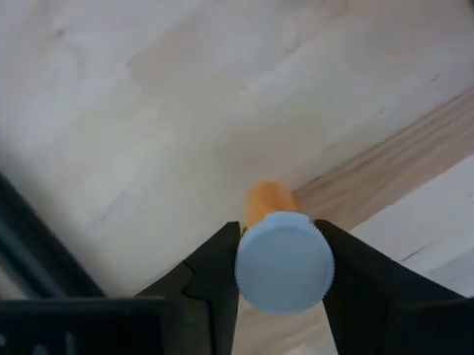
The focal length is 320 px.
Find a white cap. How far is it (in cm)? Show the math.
Position in the image: (285, 264)
Edges: (254, 226), (312, 306)
Size in pixels = √((312 − 254)² + (306 − 226)²) = 99 px
Physical size ≈ 2.6 cm
Depth = focal length × physical size ÷ size in pixels = 320 × 2.6 ÷ 99 = 8.4 cm
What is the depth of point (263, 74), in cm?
15.2
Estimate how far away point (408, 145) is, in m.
0.155
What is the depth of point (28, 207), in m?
0.171
